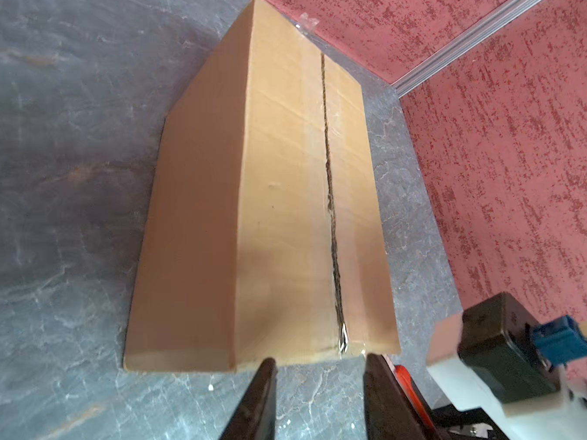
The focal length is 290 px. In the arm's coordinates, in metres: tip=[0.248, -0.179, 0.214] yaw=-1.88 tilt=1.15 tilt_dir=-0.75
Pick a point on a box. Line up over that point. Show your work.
Box: at (264, 277)
Going straight down, the gripper lands at: (129, 378)
Error right in the picture ≈ 0.006 m
Error up in the picture ≈ 0.040 m
Picture right, in the arm's axes = (cos(yaw), sin(yaw)) = (cos(-1.88), sin(-1.88)) = (-0.304, -0.953)
Picture up, in the arm's axes = (-sin(yaw), cos(yaw)) = (0.953, -0.304)
Move = error right × picture right + error up × picture up = 0.006 × (-0.304, -0.953) + 0.040 × (0.953, -0.304) = (0.036, -0.018) m
New position = tip + move = (0.248, -0.179) + (0.036, -0.018) = (0.284, -0.197) m
Length of the move = √(0.036² + (-0.018)²) = 0.040 m
Lined up before the move (within 0.02 m)? 0.040 ≥ 0.02, so no
